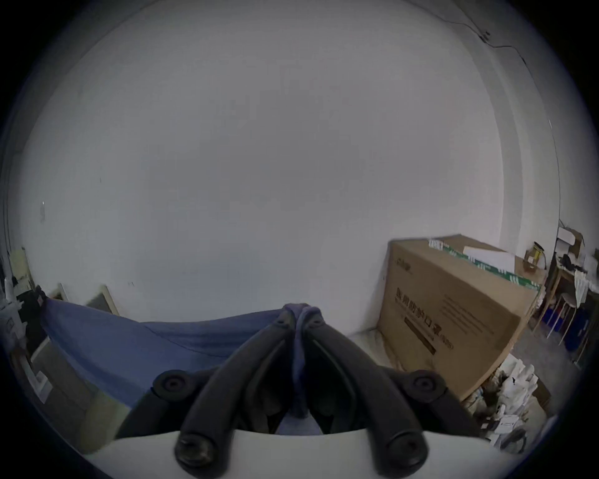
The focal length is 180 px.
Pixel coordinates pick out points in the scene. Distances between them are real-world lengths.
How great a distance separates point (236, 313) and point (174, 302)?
30.7 centimetres

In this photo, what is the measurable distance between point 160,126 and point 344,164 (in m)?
0.733

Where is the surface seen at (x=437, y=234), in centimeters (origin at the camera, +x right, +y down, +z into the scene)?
(69.2, -2.8, 71.2)

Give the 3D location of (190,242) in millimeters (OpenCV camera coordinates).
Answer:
(-414, 11, 594)

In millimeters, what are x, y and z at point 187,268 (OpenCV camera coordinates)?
(-453, 118, 620)

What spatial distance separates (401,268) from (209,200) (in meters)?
0.776

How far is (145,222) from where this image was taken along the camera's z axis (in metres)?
0.543

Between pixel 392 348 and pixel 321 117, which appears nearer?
pixel 321 117

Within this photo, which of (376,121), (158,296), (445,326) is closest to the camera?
(445,326)

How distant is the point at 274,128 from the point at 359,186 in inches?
14.60

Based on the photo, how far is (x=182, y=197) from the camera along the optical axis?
0.546m

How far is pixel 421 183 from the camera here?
635mm

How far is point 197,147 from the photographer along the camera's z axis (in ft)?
1.655

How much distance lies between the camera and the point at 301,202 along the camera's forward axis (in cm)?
60.8

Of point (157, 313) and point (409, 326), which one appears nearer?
point (409, 326)

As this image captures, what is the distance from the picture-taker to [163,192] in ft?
1.732

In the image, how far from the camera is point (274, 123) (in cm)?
51.7

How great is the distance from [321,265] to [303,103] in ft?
2.021

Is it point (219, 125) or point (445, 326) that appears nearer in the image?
point (445, 326)

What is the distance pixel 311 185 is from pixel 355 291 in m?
0.494

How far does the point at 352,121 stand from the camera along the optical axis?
53.8 centimetres

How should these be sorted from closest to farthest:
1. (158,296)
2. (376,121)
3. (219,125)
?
(219,125)
(376,121)
(158,296)

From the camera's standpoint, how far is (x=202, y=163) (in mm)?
524
